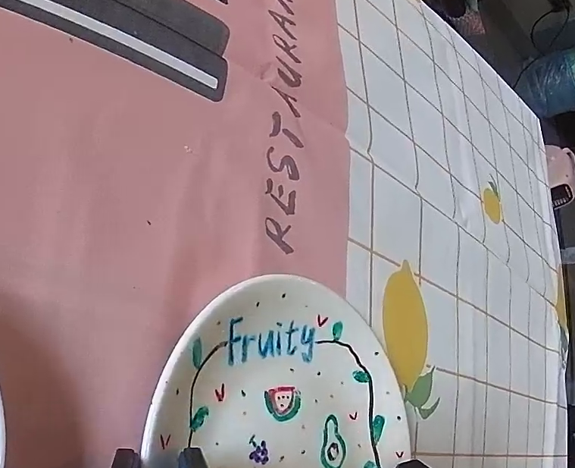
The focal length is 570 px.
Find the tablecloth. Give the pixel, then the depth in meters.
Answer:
(10, 141), 0.153 meters

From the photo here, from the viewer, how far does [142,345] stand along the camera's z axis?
0.171 m

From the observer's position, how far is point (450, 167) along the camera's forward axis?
15.08 inches

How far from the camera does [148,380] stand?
169 mm

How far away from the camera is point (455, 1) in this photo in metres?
1.637

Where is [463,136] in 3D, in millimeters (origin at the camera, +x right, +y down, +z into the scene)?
(137, -77, 418)

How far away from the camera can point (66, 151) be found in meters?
0.167

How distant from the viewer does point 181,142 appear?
8.02 inches

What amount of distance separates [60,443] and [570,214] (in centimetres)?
270.7

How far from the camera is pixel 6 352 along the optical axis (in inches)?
5.41

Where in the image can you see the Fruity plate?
(285, 421)

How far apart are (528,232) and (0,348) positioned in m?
0.475

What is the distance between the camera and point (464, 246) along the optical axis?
0.368 meters

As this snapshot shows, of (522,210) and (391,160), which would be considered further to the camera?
(522,210)

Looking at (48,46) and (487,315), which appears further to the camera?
(487,315)

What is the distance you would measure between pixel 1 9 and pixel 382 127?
217 millimetres

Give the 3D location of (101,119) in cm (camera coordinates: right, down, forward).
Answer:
(-6.0, -4.0, 18.0)

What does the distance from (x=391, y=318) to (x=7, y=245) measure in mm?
195

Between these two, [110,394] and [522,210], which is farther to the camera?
[522,210]
